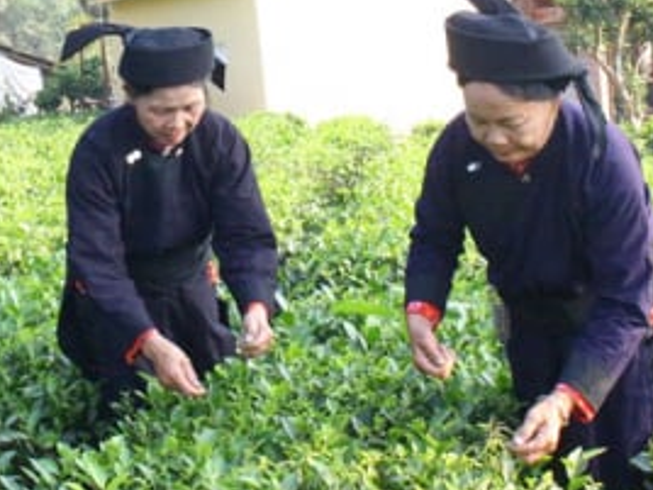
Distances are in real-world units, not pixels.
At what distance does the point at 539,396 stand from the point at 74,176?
1.43m

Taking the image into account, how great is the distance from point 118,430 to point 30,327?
96 centimetres

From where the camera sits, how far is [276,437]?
3097mm

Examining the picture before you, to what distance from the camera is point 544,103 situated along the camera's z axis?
117 inches

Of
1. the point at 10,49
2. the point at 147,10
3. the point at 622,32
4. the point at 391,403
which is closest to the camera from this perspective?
the point at 391,403

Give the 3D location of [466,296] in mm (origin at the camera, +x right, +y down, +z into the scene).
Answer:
(494, 181, 4721)

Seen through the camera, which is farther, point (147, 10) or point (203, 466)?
point (147, 10)

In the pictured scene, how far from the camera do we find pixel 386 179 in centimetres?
834

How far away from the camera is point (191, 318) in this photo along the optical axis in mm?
4083

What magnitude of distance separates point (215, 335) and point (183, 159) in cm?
63

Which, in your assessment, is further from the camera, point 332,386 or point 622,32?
point 622,32

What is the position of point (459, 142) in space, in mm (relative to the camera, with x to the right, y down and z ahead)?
(333, -263, 3306)

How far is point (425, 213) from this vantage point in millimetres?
3396

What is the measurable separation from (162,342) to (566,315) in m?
1.04

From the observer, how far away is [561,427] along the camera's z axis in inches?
120

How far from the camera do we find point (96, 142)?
3705 mm

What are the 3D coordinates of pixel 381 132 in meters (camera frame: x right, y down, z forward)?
(0.54, -1.14, 13.01)

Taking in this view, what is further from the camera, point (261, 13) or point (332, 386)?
point (261, 13)

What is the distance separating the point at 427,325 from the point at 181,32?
106 centimetres

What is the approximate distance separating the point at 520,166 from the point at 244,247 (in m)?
1.04

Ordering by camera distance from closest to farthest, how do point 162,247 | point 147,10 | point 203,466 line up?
point 203,466, point 162,247, point 147,10

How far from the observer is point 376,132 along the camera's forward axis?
12833mm

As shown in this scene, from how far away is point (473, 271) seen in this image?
17.4 feet
